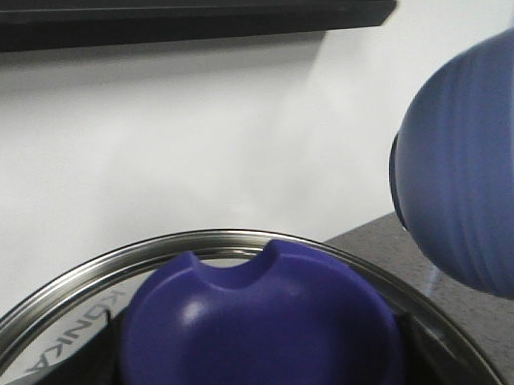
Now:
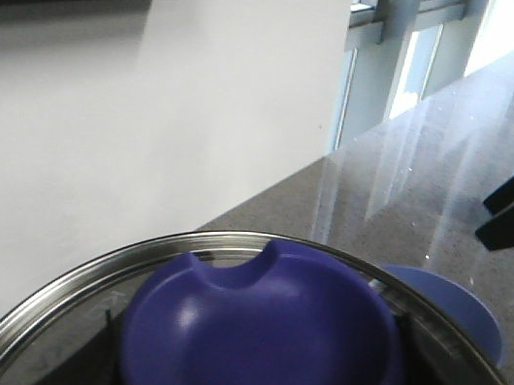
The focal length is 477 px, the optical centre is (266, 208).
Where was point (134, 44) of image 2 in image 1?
[306, 69]
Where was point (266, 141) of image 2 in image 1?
hidden
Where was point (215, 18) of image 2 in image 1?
[374, 52]
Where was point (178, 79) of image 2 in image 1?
[334, 104]
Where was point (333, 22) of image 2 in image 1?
hidden
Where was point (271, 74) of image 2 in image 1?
hidden
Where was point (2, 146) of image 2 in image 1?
[196, 151]
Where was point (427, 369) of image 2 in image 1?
on the gripper
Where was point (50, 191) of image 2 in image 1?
[222, 191]
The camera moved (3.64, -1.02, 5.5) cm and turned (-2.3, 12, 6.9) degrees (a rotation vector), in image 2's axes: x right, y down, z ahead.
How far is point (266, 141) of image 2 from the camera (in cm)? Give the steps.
Same point in image 1: hidden, so can't triangulate
Estimated depth ≈ 66.2 cm
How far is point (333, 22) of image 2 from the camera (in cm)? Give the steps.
Same point in image 1: hidden, so can't triangulate
Estimated depth ≈ 68.5 cm
